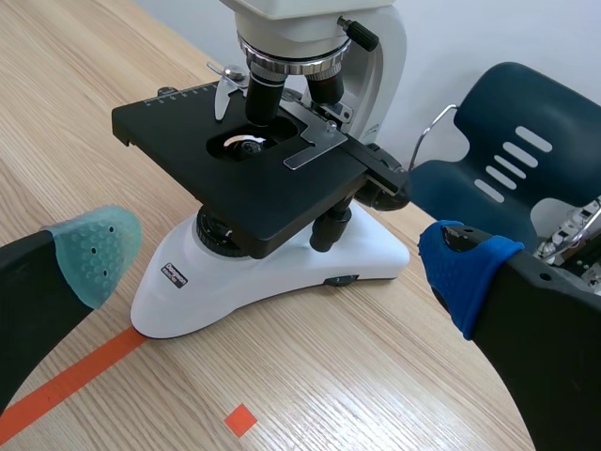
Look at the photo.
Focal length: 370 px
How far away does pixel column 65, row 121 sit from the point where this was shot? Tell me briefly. Pixel column 65, row 121 sits about 46.2 cm away.
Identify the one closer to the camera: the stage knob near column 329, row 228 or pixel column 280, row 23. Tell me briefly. Pixel column 280, row 23 is nearer.
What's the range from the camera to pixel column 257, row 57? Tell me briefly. About 20.4 cm from the camera.
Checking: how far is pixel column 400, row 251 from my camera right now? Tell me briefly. Roughly 41.2 cm from the viewpoint.
